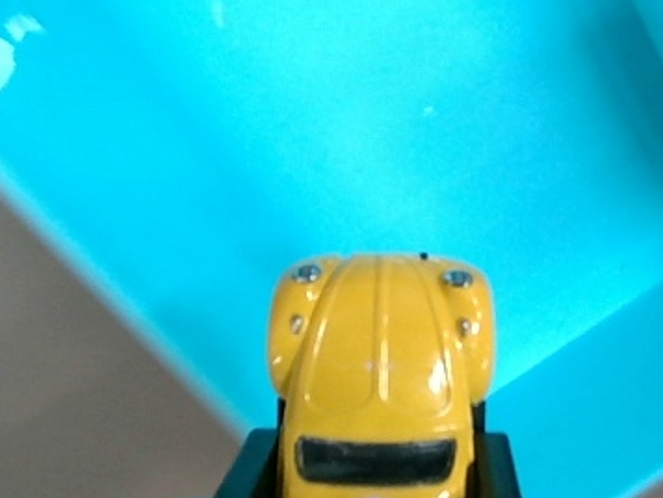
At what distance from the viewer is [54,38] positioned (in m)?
0.310

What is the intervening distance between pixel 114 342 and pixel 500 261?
0.194 metres

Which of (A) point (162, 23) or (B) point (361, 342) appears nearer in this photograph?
(B) point (361, 342)

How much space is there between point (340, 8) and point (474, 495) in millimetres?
233

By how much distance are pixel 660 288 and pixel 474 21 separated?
178 millimetres

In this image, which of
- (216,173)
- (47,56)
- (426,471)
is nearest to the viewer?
(426,471)

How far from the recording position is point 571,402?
35.6 cm

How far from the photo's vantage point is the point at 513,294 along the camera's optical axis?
1.223ft

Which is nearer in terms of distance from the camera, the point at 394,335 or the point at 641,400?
the point at 394,335

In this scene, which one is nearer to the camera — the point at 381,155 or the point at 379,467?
the point at 379,467

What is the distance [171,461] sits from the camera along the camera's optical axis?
393 mm

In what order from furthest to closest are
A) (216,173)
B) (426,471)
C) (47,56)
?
(216,173)
(47,56)
(426,471)

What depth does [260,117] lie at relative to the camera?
1.076 feet

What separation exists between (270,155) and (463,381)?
21.3 centimetres

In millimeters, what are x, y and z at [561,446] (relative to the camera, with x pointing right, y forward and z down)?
(111, 340, 96)

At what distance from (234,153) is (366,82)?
0.068 metres

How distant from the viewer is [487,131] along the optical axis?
33.8cm

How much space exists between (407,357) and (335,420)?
0.71 inches

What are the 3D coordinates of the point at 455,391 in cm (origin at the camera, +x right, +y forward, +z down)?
(2.4, 13.9, 2.8)

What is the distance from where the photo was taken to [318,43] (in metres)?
0.317

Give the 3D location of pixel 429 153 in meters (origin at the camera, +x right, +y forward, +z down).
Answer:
(0.047, 0.340, -0.046)

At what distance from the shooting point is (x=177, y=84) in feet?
1.051

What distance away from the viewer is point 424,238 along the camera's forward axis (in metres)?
0.357
